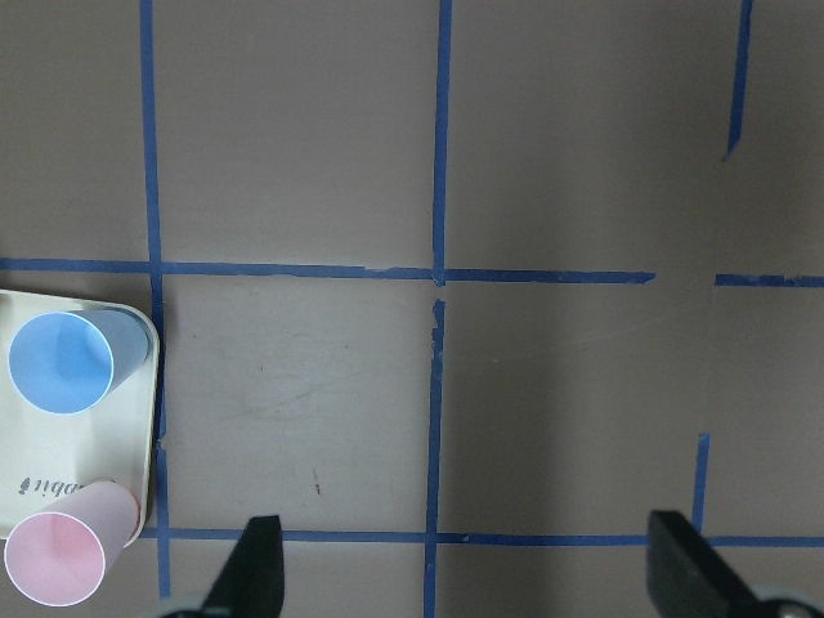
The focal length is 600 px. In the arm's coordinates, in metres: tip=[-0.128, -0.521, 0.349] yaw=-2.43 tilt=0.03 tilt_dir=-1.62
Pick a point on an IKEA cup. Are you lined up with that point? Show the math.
IKEA cup: pixel (70, 357)
Going straight down, the gripper lands at: (424, 340)
Error right in the picture ~ -0.290 m
Error up in the picture ~ -0.002 m
Picture right, in the arm's axes = (cos(yaw), sin(yaw)) = (cos(-2.43), sin(-2.43)) = (-0.757, -0.653)
Picture up, in the arm's axes = (-sin(yaw), cos(yaw)) = (0.653, -0.757)
Move = error right * picture right + error up * picture up = -0.290 * (-0.757, -0.653) + (-0.002) * (0.653, -0.757) = (0.218, 0.191) m
New position = tip + move = (-0.128, -0.521) + (0.218, 0.191) = (0.090, -0.330) m
Length of the move = sqrt(0.218**2 + 0.191**2) = 0.290 m
Lined up (within 0.02 m)? 0.290 >= 0.02, so no
